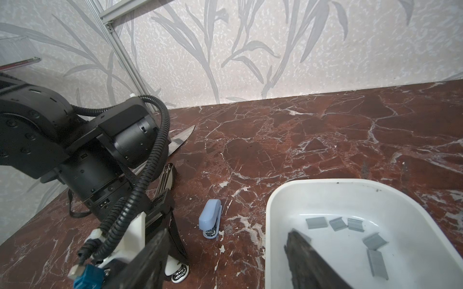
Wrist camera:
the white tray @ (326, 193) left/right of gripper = right
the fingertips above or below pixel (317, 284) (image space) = above
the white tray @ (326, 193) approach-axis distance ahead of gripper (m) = 0.117
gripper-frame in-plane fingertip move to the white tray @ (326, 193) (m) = right by 0.147; down by 0.075
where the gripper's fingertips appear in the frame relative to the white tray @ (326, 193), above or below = below
